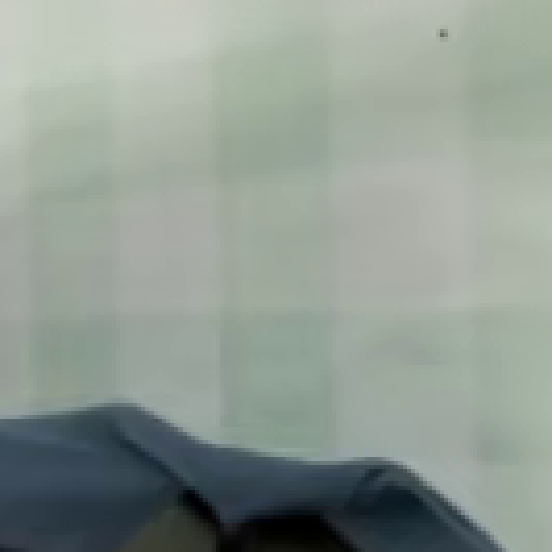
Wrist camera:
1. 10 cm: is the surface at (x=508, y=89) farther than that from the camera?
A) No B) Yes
B) Yes
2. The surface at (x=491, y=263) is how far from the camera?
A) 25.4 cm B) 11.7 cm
A) 25.4 cm
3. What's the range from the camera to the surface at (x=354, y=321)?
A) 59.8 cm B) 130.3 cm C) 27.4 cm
C) 27.4 cm
